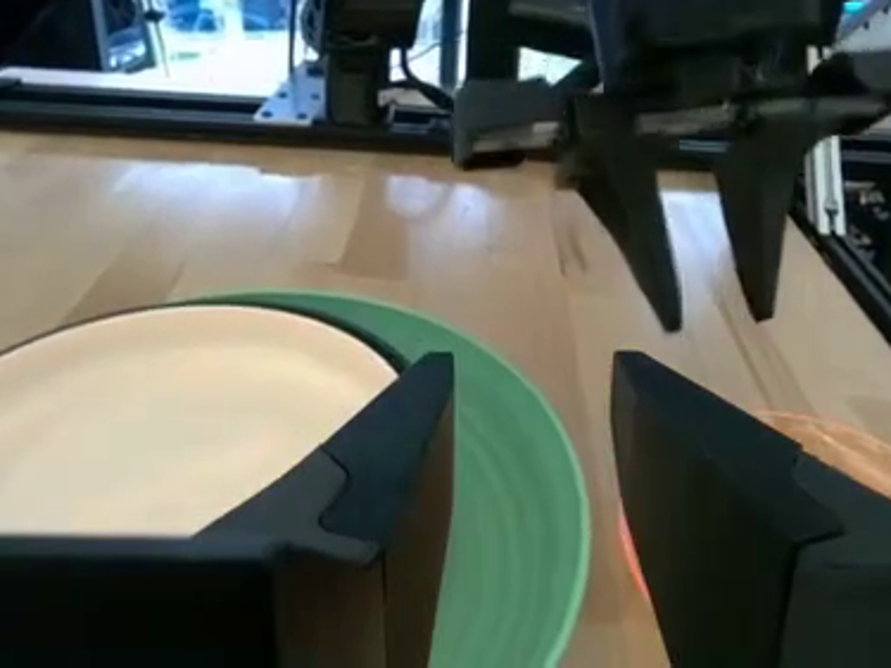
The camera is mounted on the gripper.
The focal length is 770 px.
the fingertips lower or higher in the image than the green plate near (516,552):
higher
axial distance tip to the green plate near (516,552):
0.126 meters
